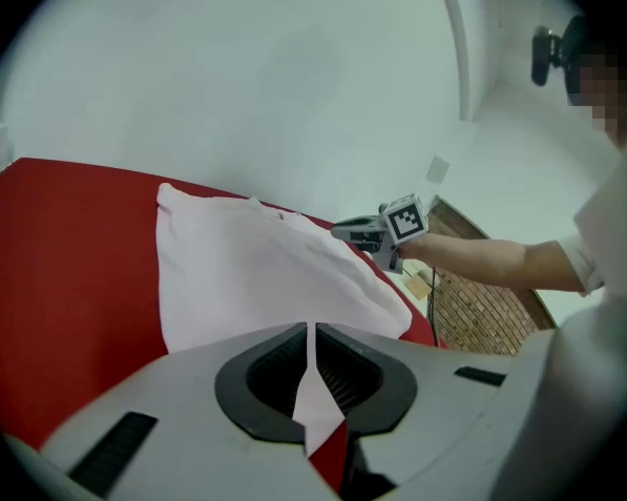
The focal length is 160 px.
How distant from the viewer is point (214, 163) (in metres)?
0.338

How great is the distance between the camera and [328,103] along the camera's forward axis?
376 millimetres

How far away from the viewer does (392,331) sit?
1.078 feet

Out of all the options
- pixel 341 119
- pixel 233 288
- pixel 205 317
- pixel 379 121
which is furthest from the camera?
pixel 379 121

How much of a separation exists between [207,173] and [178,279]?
13.27 inches

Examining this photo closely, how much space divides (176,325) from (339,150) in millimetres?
652

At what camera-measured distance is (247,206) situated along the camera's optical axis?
1.232ft

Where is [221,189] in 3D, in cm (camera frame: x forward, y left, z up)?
(39.6, 26.2, 17.3)

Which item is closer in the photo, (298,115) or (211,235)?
(211,235)

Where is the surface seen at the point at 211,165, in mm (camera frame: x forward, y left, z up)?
(337, 262, 220)

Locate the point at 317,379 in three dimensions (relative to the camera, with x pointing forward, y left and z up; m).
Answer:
(0.160, -0.006, -0.155)

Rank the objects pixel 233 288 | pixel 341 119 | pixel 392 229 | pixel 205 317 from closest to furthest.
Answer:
pixel 205 317 → pixel 233 288 → pixel 392 229 → pixel 341 119

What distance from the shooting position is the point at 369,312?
0.335 meters

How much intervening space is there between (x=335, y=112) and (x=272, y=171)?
28.3 cm

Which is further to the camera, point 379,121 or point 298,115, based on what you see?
point 379,121

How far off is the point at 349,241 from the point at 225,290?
0.255 m

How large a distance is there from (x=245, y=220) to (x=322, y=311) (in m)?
0.249

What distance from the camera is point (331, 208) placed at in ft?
2.443

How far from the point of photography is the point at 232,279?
0.192m

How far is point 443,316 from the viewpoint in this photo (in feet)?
3.867

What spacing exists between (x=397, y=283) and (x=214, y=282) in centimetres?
72.3

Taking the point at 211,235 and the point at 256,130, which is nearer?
the point at 211,235

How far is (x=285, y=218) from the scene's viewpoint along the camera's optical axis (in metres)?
0.481
